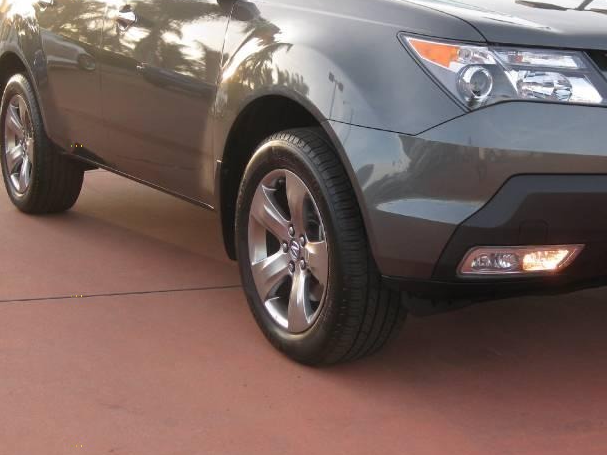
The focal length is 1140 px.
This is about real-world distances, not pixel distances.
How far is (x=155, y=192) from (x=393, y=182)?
391 cm

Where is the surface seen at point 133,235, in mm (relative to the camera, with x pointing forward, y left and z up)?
(5874, 858, -39)

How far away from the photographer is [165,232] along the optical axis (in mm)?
5929

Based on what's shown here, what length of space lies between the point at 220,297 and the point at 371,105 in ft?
5.45

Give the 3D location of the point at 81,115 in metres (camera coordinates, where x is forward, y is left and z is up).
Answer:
(5.26, 1.01, 0.51)

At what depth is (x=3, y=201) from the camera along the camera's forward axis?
681 centimetres

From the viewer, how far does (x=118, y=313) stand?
4.53 meters

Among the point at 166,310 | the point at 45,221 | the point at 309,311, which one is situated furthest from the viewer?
the point at 45,221

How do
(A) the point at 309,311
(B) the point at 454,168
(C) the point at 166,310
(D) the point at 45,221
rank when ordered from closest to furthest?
(B) the point at 454,168, (A) the point at 309,311, (C) the point at 166,310, (D) the point at 45,221

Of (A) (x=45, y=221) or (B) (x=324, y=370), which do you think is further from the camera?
(A) (x=45, y=221)

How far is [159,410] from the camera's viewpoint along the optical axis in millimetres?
3516

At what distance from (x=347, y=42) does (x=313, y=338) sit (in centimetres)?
95

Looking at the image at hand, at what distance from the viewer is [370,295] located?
11.5 feet

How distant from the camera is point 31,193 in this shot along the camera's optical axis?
6.14m

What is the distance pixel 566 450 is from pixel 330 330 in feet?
2.70

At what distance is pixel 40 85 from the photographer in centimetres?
571

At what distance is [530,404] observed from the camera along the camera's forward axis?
3527 millimetres

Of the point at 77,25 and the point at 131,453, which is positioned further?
the point at 77,25

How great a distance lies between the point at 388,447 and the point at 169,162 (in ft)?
5.71

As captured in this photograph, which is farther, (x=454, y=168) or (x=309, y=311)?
(x=309, y=311)

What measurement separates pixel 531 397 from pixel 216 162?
4.60ft

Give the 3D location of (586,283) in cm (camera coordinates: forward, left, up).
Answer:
(335, -84, -17)

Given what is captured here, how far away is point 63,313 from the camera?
4527 mm
